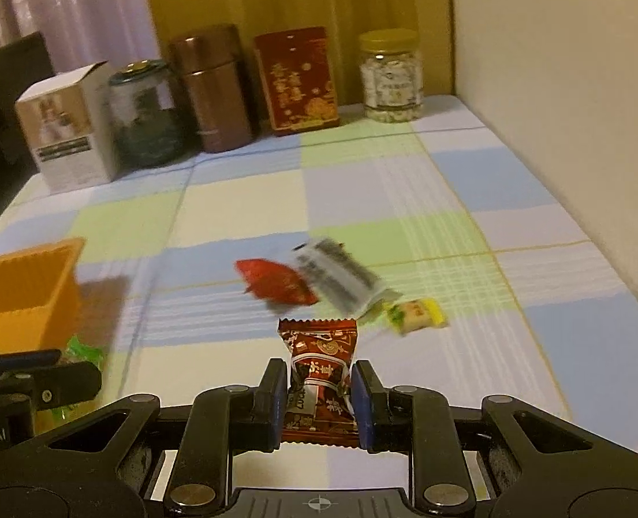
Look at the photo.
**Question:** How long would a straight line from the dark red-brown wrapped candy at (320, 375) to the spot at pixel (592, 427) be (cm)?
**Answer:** 23.0 cm

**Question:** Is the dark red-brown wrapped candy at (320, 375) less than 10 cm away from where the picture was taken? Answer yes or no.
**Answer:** no

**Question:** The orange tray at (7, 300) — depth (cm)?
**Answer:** 41.4 cm

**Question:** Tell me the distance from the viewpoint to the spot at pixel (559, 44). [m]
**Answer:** 0.371 m

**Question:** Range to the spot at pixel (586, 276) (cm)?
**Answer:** 35.1 cm

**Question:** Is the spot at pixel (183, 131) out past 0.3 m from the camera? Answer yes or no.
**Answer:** yes

